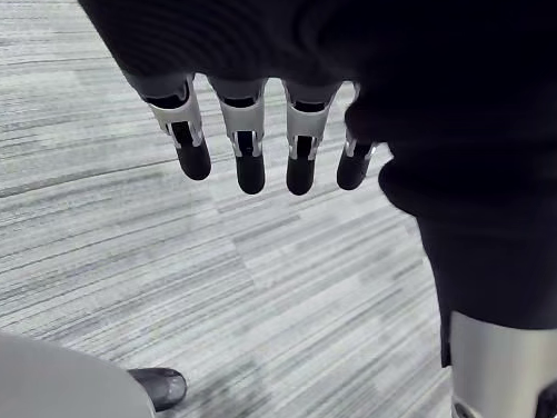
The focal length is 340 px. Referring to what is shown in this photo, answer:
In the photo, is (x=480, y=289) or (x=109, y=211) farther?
(x=109, y=211)

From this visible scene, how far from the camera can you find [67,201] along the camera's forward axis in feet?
1.96

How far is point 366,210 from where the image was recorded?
888mm

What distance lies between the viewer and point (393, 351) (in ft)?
2.43

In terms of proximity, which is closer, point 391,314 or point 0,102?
point 0,102

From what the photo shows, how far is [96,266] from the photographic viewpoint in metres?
0.57

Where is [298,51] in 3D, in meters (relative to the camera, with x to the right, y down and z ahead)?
(0.004, -0.031, 0.069)

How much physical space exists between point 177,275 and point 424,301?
0.63 metres

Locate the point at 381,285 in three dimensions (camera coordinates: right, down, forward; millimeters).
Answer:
(259, 192, 807)

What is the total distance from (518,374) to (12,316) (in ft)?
2.05

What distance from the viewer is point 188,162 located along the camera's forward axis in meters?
0.16

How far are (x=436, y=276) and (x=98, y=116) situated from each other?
2.395 ft

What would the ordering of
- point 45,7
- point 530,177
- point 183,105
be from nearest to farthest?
point 530,177 < point 183,105 < point 45,7

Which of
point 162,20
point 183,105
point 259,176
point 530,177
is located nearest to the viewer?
point 530,177

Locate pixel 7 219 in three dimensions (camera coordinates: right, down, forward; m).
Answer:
(-0.407, 0.019, 0.554)

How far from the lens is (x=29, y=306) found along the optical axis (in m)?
0.52

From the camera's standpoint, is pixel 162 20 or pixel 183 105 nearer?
pixel 162 20

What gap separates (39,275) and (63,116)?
286 mm

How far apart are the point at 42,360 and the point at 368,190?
2.713 feet

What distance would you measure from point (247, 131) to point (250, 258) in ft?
1.83

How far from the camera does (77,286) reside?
0.55m

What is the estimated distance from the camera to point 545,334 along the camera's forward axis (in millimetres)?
68

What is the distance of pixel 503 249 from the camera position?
5.6 cm
